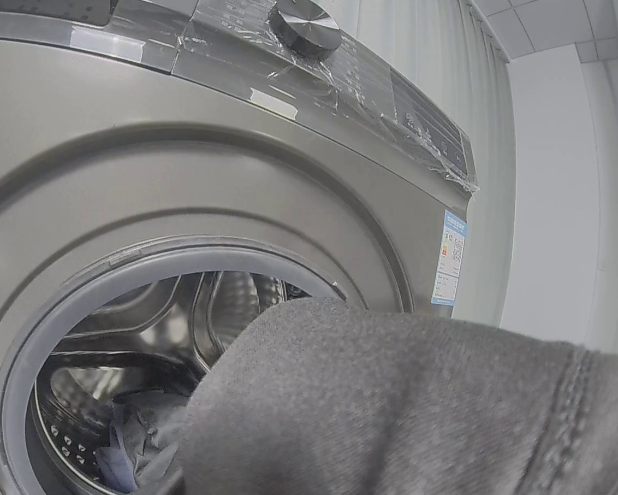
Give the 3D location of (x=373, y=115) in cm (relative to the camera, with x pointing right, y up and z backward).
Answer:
(5.7, 11.4, -23.4)

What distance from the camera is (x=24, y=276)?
0.110 m

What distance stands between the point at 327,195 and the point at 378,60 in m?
0.161

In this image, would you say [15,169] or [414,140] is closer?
[15,169]

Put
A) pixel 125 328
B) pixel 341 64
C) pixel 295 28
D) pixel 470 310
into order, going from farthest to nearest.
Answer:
pixel 470 310 → pixel 125 328 → pixel 341 64 → pixel 295 28

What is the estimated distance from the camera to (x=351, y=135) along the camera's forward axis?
0.225m

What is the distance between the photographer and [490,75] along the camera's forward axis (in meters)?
1.864

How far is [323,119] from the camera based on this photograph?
8.20 inches

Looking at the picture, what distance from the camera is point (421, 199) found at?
289 mm

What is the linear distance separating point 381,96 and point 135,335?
1.512 ft

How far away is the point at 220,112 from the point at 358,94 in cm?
12.0

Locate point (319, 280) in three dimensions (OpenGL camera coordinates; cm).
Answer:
(0.8, -2.6, -22.1)

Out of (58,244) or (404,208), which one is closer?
(58,244)

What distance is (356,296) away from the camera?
0.828 feet

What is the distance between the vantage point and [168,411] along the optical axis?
32.5 centimetres

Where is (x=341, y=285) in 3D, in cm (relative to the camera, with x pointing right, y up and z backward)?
(2.8, -3.2, -23.9)

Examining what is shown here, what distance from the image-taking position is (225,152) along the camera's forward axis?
17.4 cm

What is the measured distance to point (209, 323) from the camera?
45.0cm

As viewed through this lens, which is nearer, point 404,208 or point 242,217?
point 242,217

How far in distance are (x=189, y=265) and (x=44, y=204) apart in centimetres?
9.2

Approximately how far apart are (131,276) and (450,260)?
0.337 meters

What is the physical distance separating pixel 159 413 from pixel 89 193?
33.7 centimetres

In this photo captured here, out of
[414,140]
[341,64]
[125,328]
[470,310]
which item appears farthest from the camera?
[470,310]
